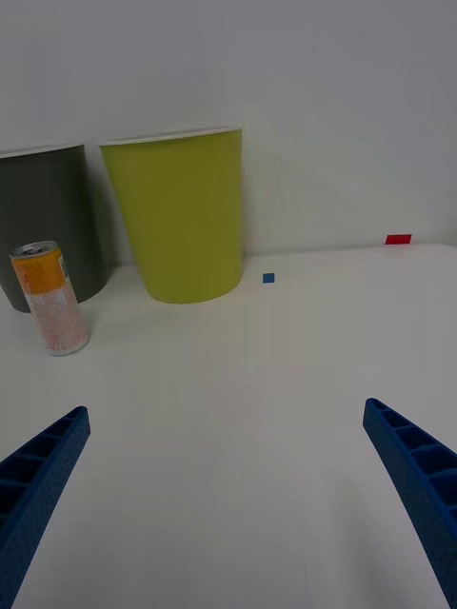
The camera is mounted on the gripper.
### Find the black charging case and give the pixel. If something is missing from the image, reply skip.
skip

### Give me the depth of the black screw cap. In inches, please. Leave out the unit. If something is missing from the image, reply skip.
skip

### Find a can. Give the pixel, then the depth in inches. If something is missing from the image, reply skip.
x=50, y=296, 16.7 inches

